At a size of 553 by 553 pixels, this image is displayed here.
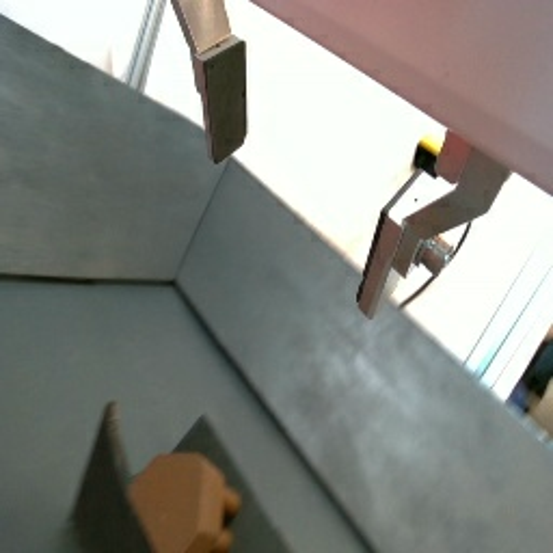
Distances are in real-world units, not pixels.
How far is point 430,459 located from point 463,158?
1.142 feet

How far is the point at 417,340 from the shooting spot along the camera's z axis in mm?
433

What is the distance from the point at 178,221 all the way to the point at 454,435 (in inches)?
16.59

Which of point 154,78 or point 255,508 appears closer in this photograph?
point 255,508

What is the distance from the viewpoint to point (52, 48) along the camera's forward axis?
1.268ft

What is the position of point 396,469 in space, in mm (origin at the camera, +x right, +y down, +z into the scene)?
(136, 155, 362)

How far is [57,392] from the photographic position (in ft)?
0.92

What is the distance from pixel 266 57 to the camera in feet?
2.35

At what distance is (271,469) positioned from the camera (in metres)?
0.35

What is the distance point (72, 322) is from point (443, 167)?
35.8 cm

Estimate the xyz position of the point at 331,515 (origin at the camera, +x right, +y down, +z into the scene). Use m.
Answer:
(0.064, 0.183, 0.347)

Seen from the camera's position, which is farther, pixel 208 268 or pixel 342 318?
pixel 208 268

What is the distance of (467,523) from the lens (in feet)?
1.10

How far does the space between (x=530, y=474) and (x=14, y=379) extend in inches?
19.48

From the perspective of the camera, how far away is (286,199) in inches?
26.55

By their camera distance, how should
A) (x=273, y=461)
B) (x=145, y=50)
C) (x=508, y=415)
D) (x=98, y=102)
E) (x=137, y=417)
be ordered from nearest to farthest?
1. (x=137, y=417)
2. (x=273, y=461)
3. (x=508, y=415)
4. (x=98, y=102)
5. (x=145, y=50)

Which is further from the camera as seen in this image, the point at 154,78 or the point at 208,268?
the point at 154,78

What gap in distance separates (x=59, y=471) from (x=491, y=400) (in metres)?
0.43

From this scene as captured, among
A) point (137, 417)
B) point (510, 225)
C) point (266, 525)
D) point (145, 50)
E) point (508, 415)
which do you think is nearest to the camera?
point (266, 525)

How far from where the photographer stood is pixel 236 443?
13.69 inches

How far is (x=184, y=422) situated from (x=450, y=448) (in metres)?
0.29

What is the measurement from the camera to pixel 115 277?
0.42m

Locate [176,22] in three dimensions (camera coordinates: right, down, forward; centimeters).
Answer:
(-23.9, -48.9, 85.3)
